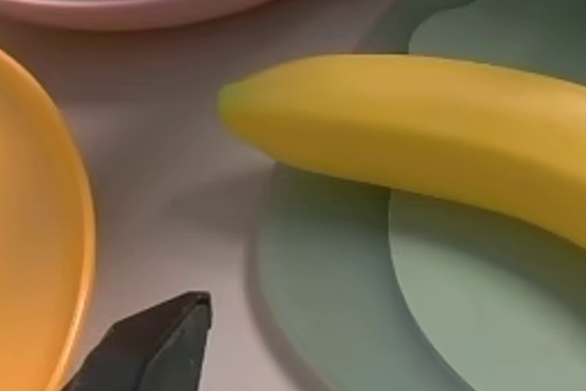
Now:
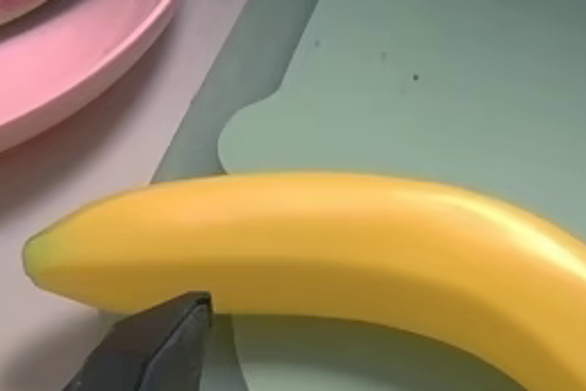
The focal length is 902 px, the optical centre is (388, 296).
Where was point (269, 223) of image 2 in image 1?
[439, 102]
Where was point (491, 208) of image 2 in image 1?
out of view
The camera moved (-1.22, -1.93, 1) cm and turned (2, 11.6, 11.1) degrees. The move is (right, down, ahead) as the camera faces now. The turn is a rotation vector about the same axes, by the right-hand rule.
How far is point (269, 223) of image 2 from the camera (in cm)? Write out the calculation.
In image 1: (439, 102)
Lens distortion: small
With the camera's turn undone = (439, 102) rotated by (-2, -11.6, -11.1) degrees = (221, 144)
Shift in y = 144 − 223 = -79 px
Pixels from centre = 144 − 296 = -152 px
Depth = (focal length × move down − pixels from centre × move ahead) ÷ shift = (902 × (-1.93) − (-152) × 1) ÷ (-79) = (-1740.86 − (-152)) ÷ (-79) = -1588.86 ÷ (-79) = 20.1 cm
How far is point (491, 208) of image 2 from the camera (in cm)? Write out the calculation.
In image 1: out of view, so can't triangulate
Estimated depth ≈ 20.5 cm
